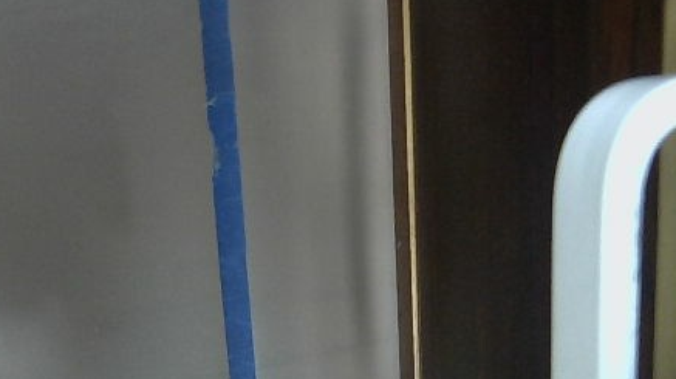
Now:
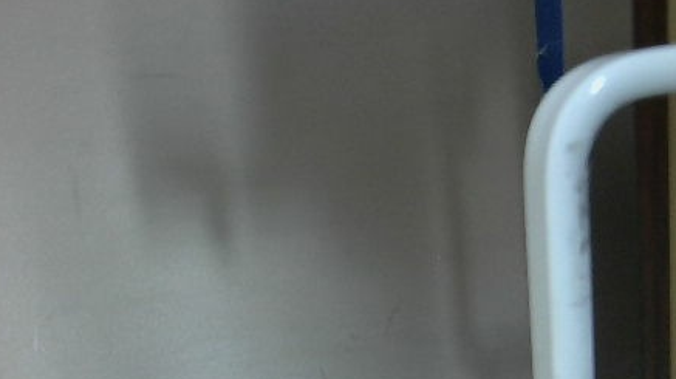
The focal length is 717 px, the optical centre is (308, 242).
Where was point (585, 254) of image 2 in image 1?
moved
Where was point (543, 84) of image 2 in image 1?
[214, 139]
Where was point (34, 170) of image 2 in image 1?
out of view
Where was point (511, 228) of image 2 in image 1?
[181, 296]
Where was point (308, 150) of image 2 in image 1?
out of view
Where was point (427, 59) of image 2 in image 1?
[78, 102]
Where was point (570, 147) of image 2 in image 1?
moved
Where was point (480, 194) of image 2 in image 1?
[144, 258]
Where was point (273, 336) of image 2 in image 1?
out of view
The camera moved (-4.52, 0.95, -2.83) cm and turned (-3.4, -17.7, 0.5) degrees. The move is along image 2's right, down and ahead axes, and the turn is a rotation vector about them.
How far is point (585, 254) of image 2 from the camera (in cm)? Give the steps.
Same point in image 1: it moved, so can't triangulate
Depth ≈ 14.6 cm
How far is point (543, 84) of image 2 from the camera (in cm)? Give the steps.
Same point in image 1: (214, 139)
Lens distortion: small
With the camera's turn undone = (214, 139) rotated by (3.4, 17.7, -0.5) degrees = (437, 94)
Disparity in x = 437 − 543 = -106 px
Pixels from centre = 437 − 308 = 129 px
Depth = (focal length × move right − pixels from centre × move ahead) / disparity = (717 × (-4.52) − 129 × (-2.83)) / (-106) = (-3240.84 − (-365.07)) / (-106) = -2875.77 / (-106) = 27.1 cm
